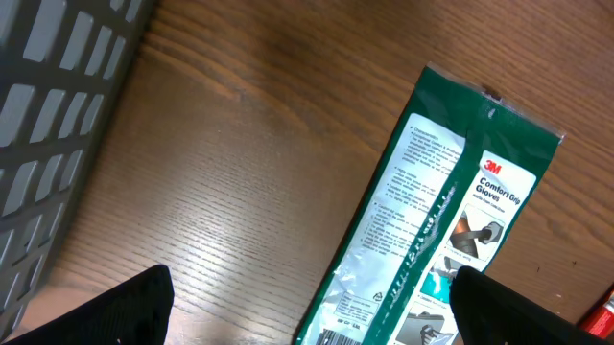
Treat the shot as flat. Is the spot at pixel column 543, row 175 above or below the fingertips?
In the shot, the spot at pixel column 543, row 175 is above the fingertips.
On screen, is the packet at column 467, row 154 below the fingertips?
No.
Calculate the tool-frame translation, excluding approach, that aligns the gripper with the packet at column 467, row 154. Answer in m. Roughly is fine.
It's 0.13 m right and 0.03 m down in the gripper's frame.
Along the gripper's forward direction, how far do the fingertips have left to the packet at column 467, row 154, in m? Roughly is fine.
I'd say 0.17 m.
